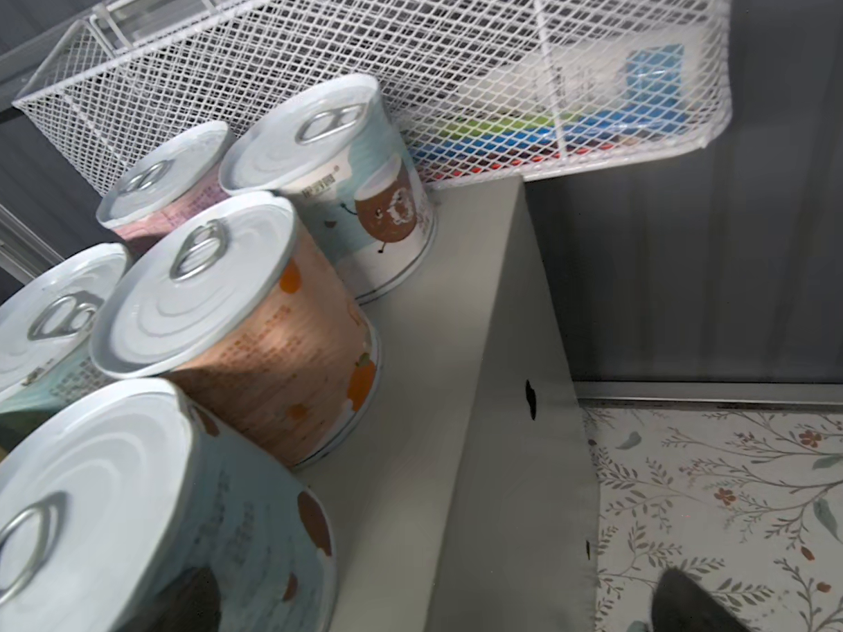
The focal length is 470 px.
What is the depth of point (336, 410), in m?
0.159
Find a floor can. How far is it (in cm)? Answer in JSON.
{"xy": [233, 315], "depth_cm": 12.8}
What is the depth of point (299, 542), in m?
0.128
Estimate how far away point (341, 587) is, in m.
0.136
